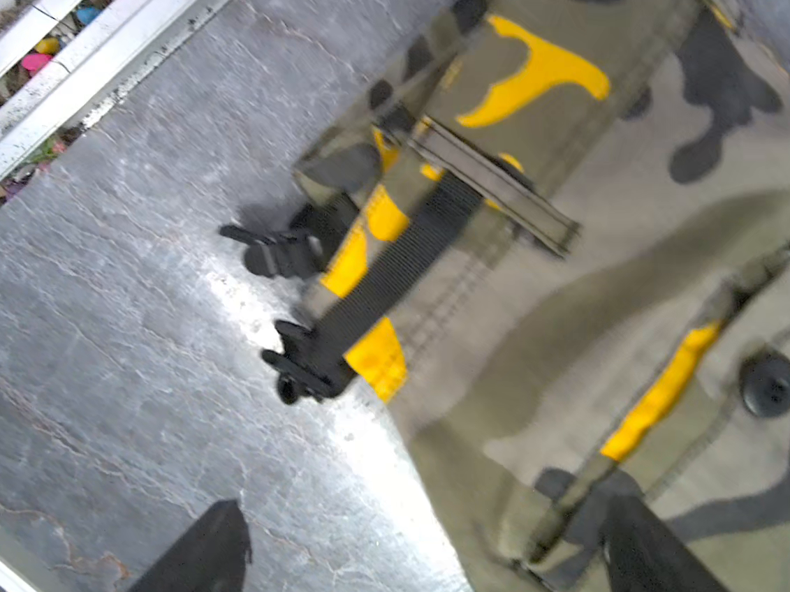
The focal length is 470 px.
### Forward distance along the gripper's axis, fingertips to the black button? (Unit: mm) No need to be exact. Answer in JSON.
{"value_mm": 65}

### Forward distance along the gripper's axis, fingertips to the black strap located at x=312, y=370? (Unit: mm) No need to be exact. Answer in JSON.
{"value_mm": 69}

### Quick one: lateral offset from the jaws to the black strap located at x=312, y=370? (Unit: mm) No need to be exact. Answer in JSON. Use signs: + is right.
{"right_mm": -34}

